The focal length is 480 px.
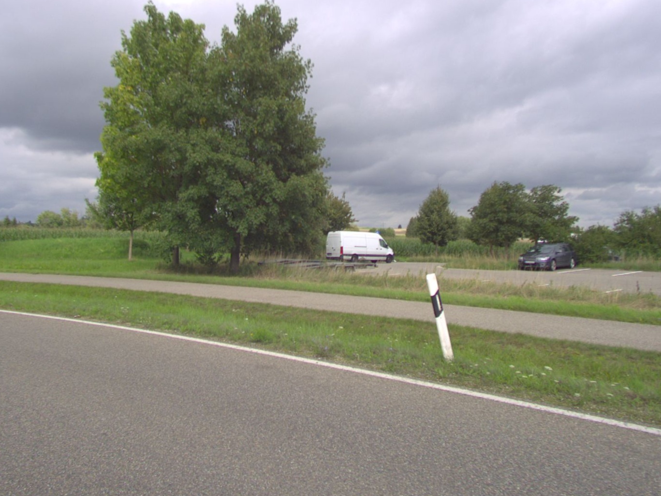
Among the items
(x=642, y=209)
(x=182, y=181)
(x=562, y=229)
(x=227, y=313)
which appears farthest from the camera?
(x=642, y=209)

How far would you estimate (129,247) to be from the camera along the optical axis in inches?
1320

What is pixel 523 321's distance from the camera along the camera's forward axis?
30.7 feet

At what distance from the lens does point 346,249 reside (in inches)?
1548

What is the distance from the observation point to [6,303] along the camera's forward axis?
34.0 ft

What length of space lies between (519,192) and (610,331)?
2422cm

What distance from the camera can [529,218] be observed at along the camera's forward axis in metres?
29.5

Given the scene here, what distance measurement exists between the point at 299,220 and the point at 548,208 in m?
21.8

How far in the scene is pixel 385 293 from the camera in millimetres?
13209

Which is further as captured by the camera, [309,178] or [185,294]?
[309,178]

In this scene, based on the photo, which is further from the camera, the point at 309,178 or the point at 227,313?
the point at 309,178

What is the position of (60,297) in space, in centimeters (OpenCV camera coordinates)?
(-755, 136, 1283)

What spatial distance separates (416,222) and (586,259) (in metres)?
20.0

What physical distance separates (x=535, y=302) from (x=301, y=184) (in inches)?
340

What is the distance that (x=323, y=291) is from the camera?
1397 centimetres

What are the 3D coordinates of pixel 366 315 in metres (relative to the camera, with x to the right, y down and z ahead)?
(0.69, 1.30, 9.76)

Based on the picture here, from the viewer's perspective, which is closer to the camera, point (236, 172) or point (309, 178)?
point (309, 178)

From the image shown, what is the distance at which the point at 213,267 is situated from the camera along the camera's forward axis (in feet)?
70.7

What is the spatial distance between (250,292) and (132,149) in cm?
824

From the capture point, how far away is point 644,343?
24.9 ft

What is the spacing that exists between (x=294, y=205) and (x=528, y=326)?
12.1 m

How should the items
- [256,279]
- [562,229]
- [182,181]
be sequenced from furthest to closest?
[562,229]
[182,181]
[256,279]

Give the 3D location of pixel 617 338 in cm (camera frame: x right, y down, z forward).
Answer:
(436, 134, 789)
